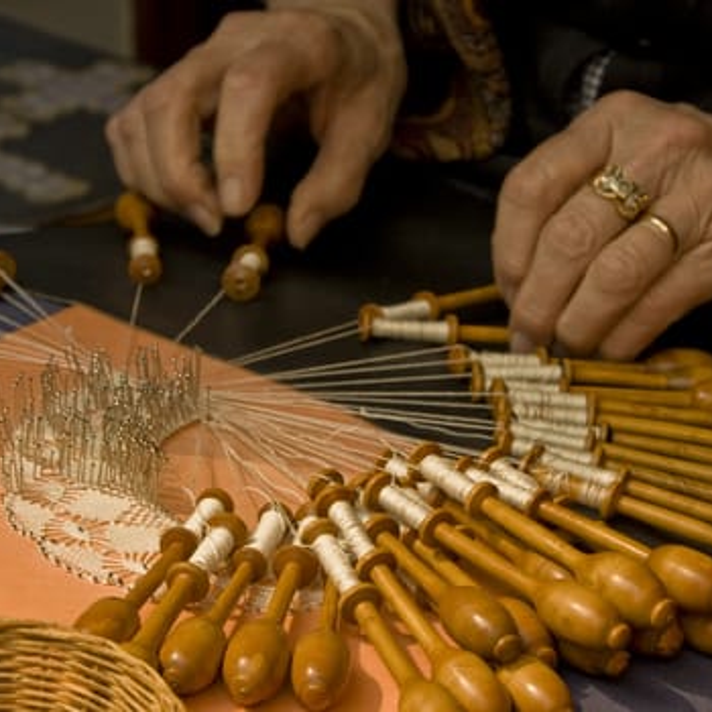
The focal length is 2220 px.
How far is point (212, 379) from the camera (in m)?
0.813
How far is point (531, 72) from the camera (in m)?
0.960
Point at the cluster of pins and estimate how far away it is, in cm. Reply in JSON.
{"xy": [96, 422], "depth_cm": 76.6}
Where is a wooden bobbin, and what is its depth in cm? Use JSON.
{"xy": [493, 564], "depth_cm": 69.0}
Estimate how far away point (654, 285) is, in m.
0.797
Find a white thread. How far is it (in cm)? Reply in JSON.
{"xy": [411, 330], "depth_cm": 84.6}
